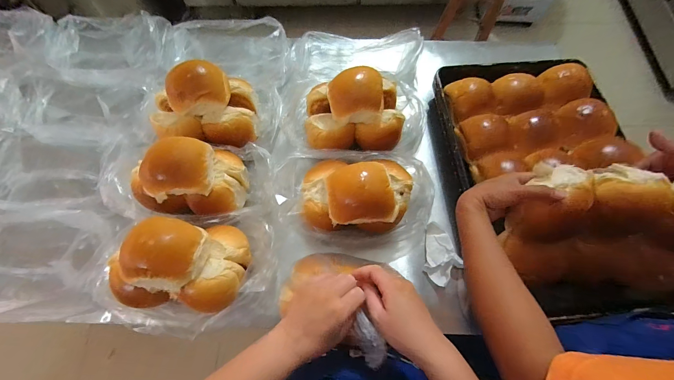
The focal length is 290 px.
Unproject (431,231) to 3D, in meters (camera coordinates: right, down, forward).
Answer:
(0.216, 0.096, 0.670)

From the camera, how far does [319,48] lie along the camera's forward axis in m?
0.859

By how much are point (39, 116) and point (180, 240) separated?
24.83 inches

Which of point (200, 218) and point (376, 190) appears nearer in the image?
point (376, 190)

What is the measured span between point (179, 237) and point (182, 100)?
11.93 inches

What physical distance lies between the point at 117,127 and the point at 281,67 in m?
0.434

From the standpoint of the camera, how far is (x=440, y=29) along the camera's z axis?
1705 mm

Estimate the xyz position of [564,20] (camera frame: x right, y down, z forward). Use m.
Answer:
(1.413, -1.050, 1.813)

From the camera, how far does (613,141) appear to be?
64.9 cm

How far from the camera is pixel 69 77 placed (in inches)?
30.72

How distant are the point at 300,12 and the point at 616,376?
2.136 metres

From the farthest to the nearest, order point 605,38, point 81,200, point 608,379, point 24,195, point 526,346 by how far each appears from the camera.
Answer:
point 605,38, point 24,195, point 81,200, point 526,346, point 608,379

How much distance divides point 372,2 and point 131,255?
1.882m

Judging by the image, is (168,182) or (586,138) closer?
(168,182)

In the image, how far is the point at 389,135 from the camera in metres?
0.675

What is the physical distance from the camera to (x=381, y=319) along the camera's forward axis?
37.2cm

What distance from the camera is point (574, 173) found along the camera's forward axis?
18.53 inches

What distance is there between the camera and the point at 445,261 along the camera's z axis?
0.615 metres

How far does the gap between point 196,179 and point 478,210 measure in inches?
19.64

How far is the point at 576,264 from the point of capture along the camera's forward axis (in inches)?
20.28

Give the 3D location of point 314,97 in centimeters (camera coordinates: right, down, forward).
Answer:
(-5.4, -22.0, 69.8)

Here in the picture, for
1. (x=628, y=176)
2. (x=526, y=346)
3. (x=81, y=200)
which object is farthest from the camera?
(x=81, y=200)

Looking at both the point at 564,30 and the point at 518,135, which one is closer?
the point at 518,135
